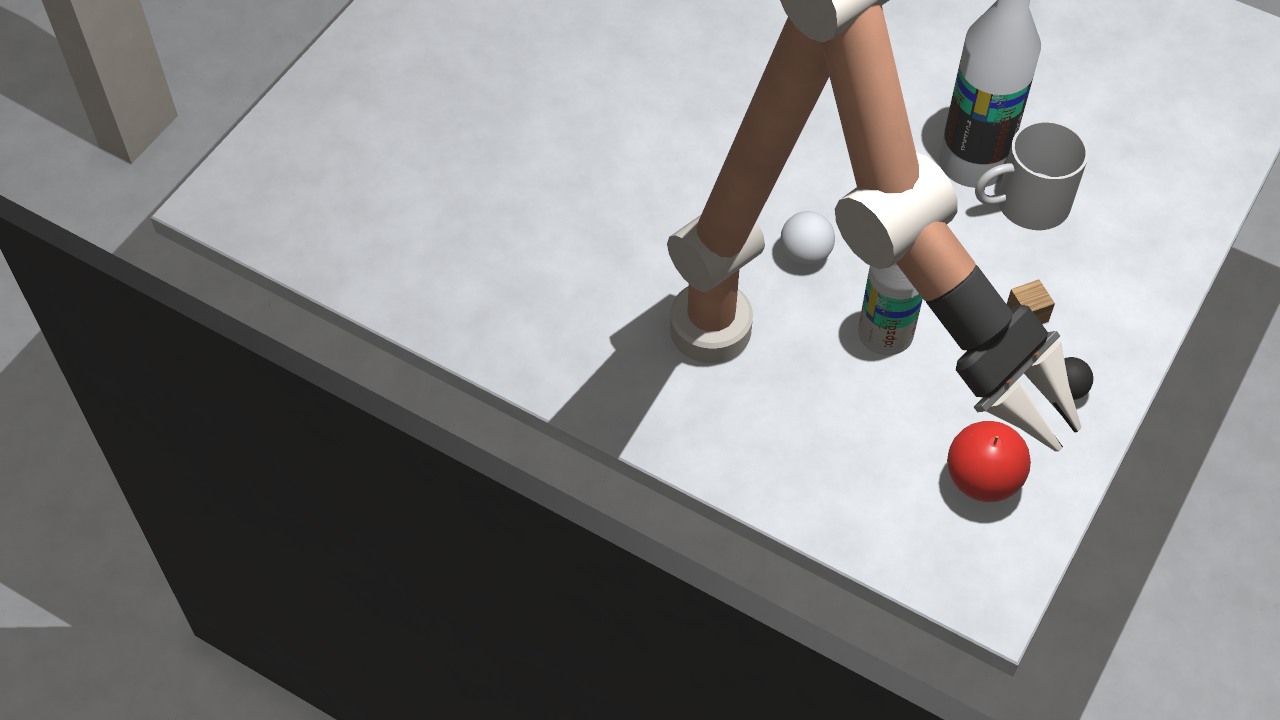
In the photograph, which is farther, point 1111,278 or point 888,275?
point 1111,278

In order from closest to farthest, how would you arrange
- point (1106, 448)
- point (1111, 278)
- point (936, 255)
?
point (936, 255) < point (1106, 448) < point (1111, 278)

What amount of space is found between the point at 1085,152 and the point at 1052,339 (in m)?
0.505

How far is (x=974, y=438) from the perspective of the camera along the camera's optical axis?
1.667 m

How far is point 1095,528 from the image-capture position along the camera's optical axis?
2560mm

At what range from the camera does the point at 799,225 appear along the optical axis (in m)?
1.822

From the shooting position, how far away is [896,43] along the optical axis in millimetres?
2034

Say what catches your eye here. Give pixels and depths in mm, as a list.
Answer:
- bottle [888,311]: 1736 mm
- mug [1032,190]: 1837 mm

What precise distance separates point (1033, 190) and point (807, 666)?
64.1 cm

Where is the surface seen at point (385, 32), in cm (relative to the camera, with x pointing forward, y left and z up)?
(204.2, 29.3, 37.8)

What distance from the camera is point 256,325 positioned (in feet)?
9.024

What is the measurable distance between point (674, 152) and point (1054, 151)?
0.408 meters

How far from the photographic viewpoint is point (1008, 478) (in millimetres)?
1656

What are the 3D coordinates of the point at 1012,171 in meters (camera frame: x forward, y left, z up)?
(1.841, -0.387, 0.196)

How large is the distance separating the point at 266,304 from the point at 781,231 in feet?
3.881

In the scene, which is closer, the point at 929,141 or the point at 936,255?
the point at 936,255

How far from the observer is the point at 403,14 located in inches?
80.99

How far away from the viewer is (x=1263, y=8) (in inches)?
122.94
